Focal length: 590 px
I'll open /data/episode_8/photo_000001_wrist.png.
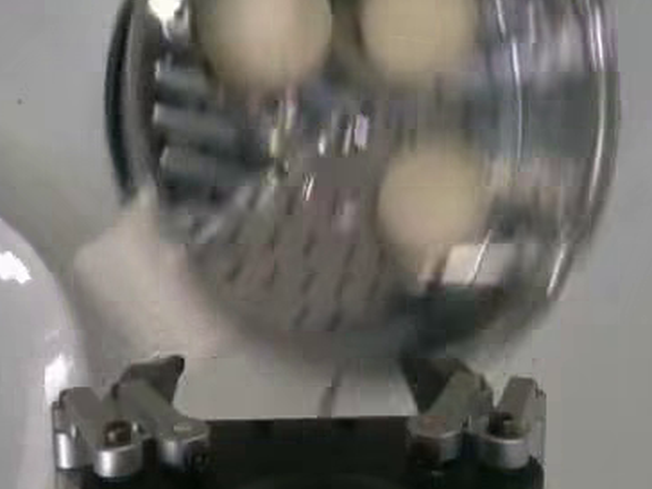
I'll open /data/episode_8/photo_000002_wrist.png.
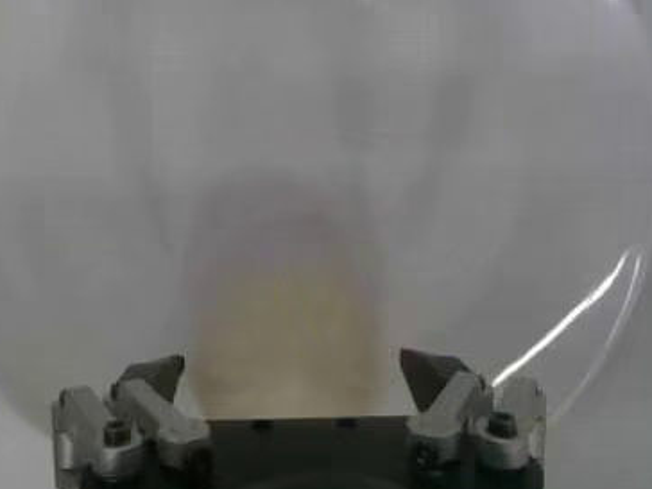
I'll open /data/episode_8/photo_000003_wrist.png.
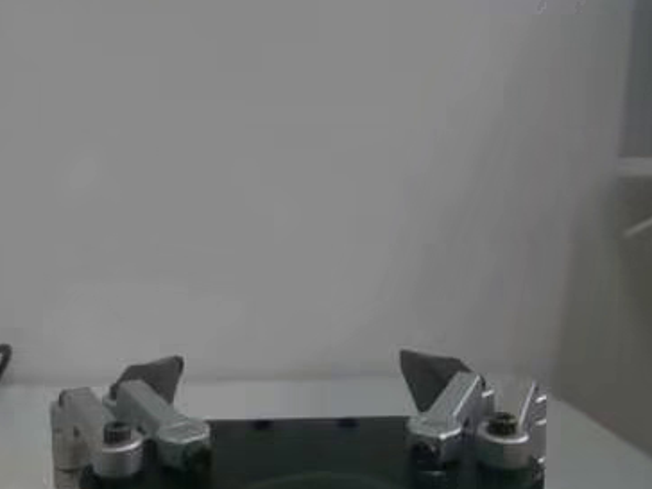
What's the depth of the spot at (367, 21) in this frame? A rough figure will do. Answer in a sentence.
Its depth is about 24 inches.
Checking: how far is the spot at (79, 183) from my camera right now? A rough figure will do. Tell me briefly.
21 inches, roughly.
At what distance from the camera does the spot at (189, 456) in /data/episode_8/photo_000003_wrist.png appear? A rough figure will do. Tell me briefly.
6 inches from the camera.
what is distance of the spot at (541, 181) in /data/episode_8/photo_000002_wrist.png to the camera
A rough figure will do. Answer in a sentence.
It's roughly 11 inches from the lens.
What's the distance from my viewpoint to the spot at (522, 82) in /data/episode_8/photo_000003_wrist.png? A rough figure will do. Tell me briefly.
Roughly 26 inches from the viewpoint.
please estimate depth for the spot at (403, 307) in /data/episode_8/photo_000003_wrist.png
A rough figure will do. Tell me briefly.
Depth: 25 inches.
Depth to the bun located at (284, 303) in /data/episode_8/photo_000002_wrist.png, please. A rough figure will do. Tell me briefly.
Somewhere near 10 inches.
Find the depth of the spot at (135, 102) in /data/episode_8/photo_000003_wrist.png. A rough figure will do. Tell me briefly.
Close to 21 inches.
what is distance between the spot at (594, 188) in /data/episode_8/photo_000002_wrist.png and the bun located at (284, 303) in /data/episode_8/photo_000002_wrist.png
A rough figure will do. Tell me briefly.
6 inches or so.
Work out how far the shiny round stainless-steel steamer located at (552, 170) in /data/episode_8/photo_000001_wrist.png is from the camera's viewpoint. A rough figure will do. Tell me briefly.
Roughly 16 inches from the viewpoint.
